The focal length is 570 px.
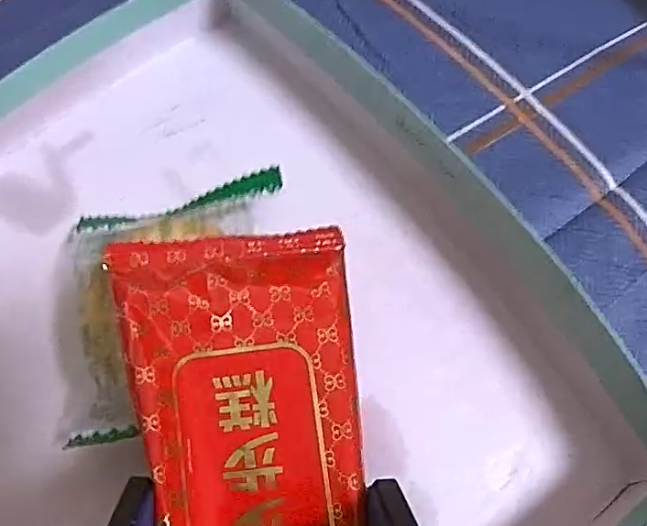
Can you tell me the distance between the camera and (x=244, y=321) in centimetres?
12.2

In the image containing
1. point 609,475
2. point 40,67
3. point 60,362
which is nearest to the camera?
point 609,475

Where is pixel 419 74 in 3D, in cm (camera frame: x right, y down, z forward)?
(3.7, -7.2, 20.4)

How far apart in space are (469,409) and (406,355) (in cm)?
2.4

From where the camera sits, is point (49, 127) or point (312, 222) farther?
point (49, 127)

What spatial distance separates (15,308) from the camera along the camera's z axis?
0.551ft

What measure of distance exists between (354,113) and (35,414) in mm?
141

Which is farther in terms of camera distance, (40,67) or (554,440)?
(40,67)

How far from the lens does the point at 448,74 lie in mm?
203

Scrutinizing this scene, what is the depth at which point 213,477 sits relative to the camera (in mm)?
108

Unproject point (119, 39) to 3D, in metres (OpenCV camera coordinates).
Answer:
(-0.075, -0.088, 0.195)

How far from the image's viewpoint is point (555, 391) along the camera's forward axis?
0.151m

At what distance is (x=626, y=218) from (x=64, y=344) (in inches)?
7.56

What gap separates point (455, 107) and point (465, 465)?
0.123m

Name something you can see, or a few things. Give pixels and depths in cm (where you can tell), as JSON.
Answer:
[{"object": "clear green-edged snack", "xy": [105, 332]}, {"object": "red packet", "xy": [254, 440], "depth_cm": 11.2}]

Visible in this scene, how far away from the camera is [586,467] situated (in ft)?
0.464

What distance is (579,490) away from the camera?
0.456 feet

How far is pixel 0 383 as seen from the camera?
0.516 feet
